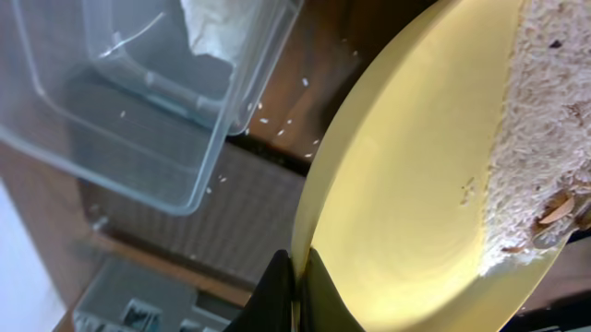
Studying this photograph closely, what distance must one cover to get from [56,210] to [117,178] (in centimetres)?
38.2

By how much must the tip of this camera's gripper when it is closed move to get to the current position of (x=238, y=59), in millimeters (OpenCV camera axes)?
(-37, -107, 111)

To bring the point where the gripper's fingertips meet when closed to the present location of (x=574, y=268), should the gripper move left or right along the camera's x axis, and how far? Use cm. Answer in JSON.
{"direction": "right", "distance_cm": 29.5}

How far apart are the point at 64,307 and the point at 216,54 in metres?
1.07

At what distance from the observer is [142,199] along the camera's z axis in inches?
7.61

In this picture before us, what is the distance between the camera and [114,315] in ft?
1.59

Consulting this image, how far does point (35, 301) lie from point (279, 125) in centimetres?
82.9

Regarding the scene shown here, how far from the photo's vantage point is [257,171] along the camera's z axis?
0.31m

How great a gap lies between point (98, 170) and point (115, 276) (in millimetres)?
419

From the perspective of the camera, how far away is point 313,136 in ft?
0.86

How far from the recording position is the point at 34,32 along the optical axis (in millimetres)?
173

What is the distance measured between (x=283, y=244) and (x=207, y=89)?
226 millimetres

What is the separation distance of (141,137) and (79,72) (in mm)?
64

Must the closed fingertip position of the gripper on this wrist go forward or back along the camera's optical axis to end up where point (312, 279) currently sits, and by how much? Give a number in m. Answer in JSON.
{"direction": "back", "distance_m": 0.023}

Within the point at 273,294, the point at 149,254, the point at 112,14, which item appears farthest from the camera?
the point at 149,254

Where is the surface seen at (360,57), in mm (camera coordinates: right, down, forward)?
(47, -74, 207)

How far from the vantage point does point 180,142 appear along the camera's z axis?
10.13 inches

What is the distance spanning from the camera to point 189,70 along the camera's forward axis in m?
0.24

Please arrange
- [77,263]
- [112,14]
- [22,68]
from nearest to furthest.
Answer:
[22,68] < [112,14] < [77,263]

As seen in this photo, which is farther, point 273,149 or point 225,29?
point 273,149

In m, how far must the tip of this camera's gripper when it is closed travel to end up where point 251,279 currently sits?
0.42

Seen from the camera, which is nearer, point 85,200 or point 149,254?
point 85,200

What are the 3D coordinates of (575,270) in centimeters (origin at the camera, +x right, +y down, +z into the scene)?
(29.8, 11.2, 31.3)

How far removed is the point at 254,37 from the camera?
199 mm

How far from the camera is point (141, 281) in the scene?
1.732ft

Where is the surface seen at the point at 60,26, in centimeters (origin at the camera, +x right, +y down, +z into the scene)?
(-14.9, -8.9, 19.0)
